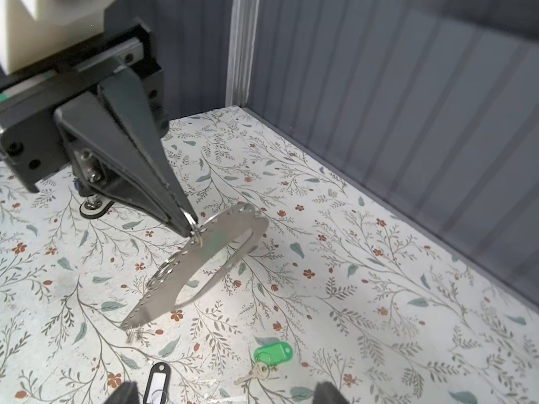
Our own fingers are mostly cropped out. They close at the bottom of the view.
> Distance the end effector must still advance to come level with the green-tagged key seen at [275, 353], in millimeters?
188
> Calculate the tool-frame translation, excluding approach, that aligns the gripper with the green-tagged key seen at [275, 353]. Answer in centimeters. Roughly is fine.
6 to the right, 19 down
